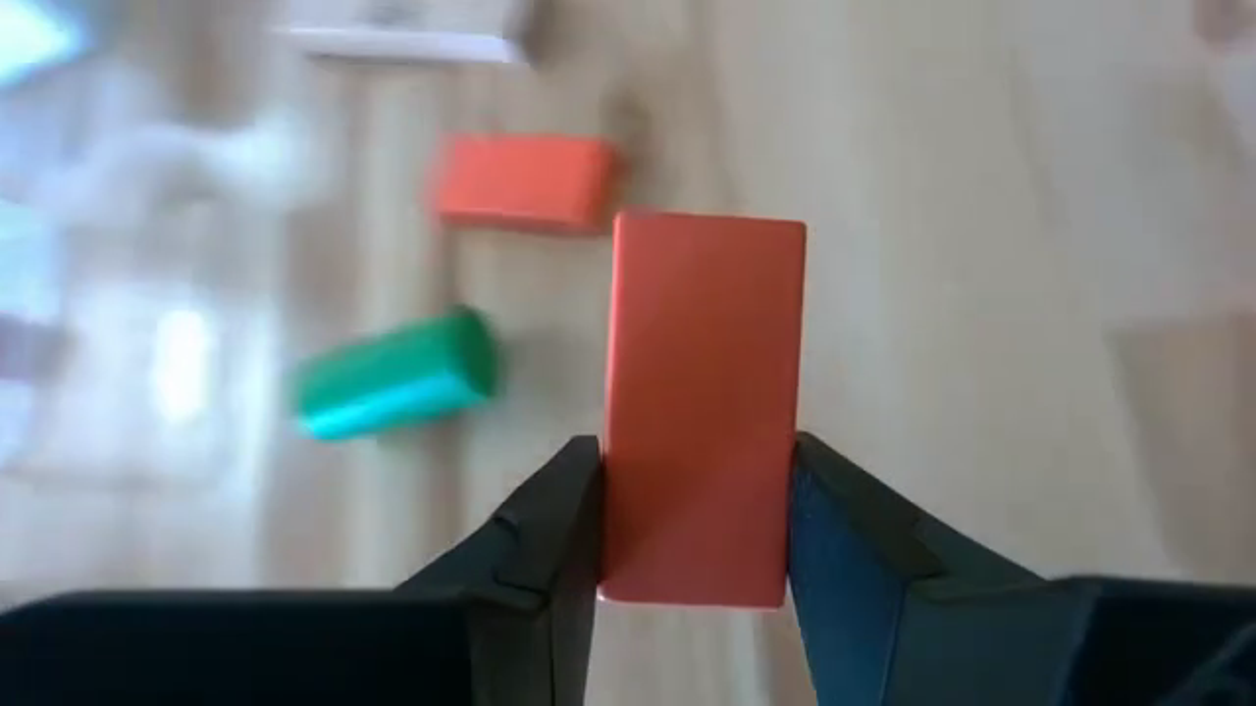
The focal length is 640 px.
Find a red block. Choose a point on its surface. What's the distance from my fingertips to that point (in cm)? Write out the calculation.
Where the fingertips would meet: at (691, 469), depth ~ 11.0 cm
Red block: at (709, 267), depth ~ 9.1 cm
Ahead = object depth - fingertip depth = 9.1 - 11.0 = -1.9 cm
Right of the fingertips ~ 0.1 cm
Down from the fingertips ~ -3.2 cm
Total distance = sqrt(ahead**2 + right**2 + down**2) = sqrt((-1.9)**2 + 0.1**2 + (-3.2)**2) = 3.7 cm
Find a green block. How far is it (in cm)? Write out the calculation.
Pixel: (417, 373)
Edges: (300, 415), (495, 346)
Apparent size = sqrt((495 - 300)**2 + (415 - 346)**2) = 207 px
True size ~ 6.8 cm
Depth = focal length * true size / apparent size = 640 * 6.8 / 207 = 21.0 cm
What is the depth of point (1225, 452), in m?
0.145
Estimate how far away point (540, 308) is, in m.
0.215
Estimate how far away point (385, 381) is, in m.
0.197
